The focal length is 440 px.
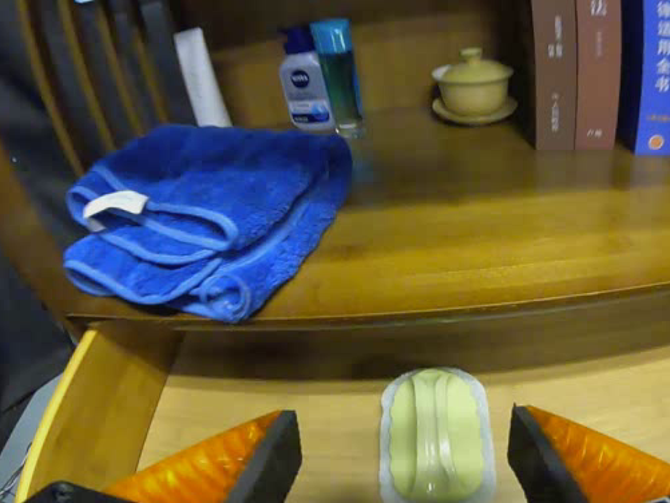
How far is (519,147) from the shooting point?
35.2 cm

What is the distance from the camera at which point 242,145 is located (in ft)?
1.027

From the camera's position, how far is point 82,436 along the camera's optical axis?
0.805 ft

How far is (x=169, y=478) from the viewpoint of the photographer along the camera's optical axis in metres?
0.095

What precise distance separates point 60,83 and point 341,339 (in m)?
0.340

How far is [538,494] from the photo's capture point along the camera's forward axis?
96 millimetres

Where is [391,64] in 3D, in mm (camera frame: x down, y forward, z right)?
(-242, 451, 57)

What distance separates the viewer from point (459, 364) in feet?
1.042

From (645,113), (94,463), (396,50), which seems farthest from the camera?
(396,50)

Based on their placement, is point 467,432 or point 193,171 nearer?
point 467,432

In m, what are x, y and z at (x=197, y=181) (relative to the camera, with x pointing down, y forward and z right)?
(-0.052, 0.276, -0.092)

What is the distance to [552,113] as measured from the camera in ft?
1.030

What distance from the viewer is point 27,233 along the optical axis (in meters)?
0.250

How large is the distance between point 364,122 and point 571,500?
1.466 ft

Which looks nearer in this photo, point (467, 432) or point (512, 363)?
point (467, 432)

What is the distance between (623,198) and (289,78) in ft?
1.161

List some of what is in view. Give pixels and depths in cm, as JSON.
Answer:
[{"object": "saucer", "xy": [475, 119], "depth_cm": 38.7}, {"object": "countertop", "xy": [528, 225], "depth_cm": 25.9}, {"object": "folded blue towel", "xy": [207, 212], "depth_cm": 24.9}, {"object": "white sheet", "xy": [202, 78], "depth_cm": 41.0}]
